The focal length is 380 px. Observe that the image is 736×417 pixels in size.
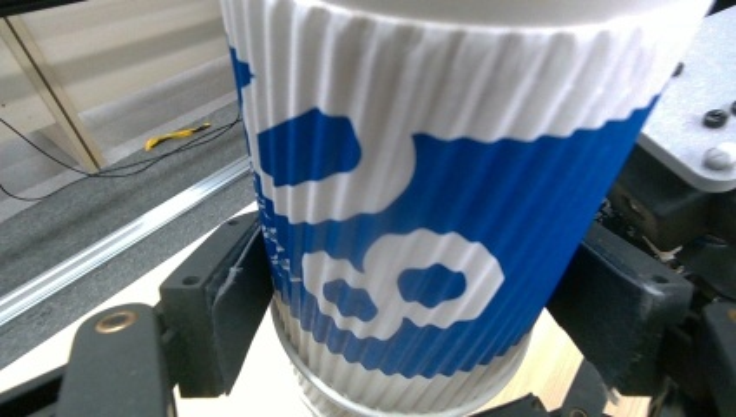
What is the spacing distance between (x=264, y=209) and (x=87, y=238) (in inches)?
58.92

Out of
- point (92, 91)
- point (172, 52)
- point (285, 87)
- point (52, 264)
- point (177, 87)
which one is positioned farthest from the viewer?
point (177, 87)

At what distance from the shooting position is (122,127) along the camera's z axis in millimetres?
1547

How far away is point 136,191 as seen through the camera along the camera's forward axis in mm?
1404

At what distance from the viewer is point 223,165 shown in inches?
60.93

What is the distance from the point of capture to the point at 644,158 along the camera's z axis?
4.75 inches

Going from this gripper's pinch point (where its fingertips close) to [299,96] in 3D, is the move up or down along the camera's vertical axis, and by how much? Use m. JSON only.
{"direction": "up", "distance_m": 0.021}

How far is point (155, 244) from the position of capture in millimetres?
1259

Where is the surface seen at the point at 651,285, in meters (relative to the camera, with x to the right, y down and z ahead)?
(0.048, 0.013, 0.064)

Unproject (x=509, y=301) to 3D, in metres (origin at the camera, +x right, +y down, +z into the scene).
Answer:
(0.024, 0.016, 0.064)

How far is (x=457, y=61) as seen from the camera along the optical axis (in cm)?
3.9

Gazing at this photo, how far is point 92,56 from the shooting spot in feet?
4.191

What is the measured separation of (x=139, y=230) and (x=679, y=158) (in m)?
1.467

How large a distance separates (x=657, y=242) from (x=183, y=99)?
1.896m

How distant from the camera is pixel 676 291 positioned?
6.3cm

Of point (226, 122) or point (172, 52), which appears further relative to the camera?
point (226, 122)

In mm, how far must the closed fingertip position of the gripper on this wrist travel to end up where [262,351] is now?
350

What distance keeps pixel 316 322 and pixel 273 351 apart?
0.372 m

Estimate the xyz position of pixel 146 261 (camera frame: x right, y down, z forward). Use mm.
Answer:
(-716, 170, 1209)

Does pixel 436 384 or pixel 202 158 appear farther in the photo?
pixel 202 158

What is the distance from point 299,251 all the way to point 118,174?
170.2 cm

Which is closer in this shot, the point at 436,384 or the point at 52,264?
the point at 436,384

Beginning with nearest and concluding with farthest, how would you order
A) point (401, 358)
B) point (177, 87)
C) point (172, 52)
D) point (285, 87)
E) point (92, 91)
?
1. point (285, 87)
2. point (401, 358)
3. point (92, 91)
4. point (172, 52)
5. point (177, 87)

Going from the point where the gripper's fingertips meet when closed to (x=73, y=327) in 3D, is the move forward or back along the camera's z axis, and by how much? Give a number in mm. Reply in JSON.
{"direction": "forward", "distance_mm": 289}

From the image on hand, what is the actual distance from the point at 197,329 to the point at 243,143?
5.595 ft

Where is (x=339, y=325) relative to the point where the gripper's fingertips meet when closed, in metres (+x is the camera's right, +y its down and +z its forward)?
(-0.015, 0.014, -0.044)

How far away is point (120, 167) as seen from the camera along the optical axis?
1.485 metres
